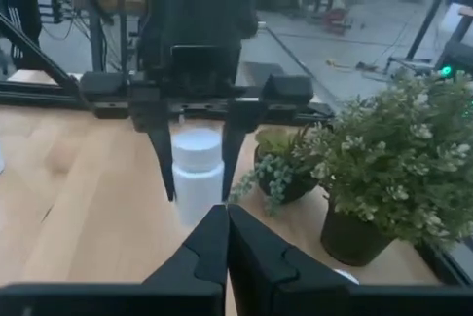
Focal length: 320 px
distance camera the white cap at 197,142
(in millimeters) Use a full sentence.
The range from the camera to the white cap at 197,142 is 230 millimeters.
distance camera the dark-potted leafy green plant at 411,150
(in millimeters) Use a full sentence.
The range from the camera to the dark-potted leafy green plant at 411,150 is 257 millimeters.
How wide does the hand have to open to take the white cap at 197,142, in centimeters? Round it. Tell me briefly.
Edge to edge, the white cap at 197,142 spans 3 centimeters.
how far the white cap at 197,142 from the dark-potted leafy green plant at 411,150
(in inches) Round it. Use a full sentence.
The actual distance between the white cap at 197,142 and the dark-potted leafy green plant at 411,150 is close to 7 inches.
